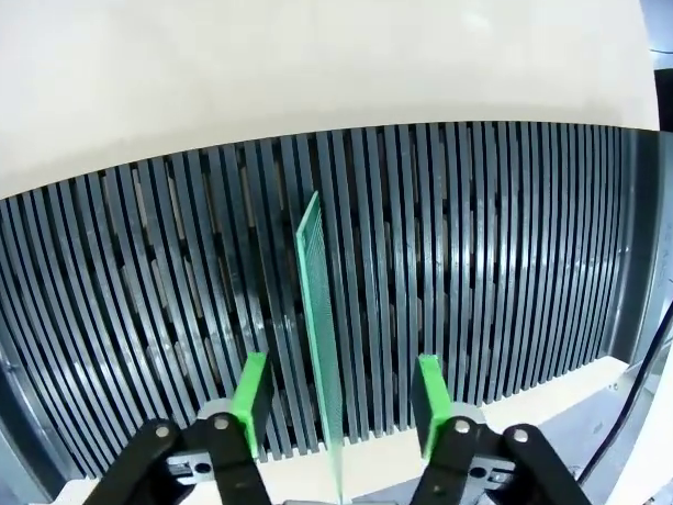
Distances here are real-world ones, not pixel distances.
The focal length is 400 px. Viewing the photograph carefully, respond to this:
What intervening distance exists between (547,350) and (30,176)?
335 millimetres

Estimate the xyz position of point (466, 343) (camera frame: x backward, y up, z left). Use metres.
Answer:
(-0.219, -0.053, -0.077)

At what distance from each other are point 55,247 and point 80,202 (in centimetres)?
2.8

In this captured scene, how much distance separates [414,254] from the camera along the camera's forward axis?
0.195 m

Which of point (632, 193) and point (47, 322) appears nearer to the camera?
point (47, 322)

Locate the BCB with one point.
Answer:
(316, 309)

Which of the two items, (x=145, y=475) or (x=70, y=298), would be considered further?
(x=70, y=298)

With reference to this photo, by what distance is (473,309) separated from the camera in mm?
214

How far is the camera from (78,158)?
0.535ft

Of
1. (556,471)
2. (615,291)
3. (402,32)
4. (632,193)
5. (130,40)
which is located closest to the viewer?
(556,471)

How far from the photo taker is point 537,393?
0.282 meters

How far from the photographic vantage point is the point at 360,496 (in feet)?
0.883

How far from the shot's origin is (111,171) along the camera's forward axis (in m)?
0.152

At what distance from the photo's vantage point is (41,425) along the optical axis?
0.170 metres

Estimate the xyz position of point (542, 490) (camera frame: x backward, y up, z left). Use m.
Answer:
(-0.073, -0.057, -0.050)

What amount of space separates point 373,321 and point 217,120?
12.7 centimetres

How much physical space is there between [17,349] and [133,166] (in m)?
0.123

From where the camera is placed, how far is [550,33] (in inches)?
7.83
